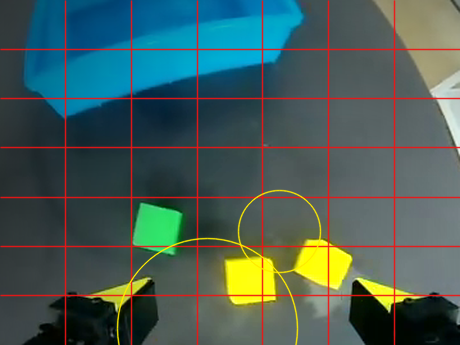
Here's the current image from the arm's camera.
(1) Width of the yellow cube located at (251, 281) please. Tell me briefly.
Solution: Close to 1.3 in.
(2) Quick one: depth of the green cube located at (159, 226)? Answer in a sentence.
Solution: I'd say 6.9 in.
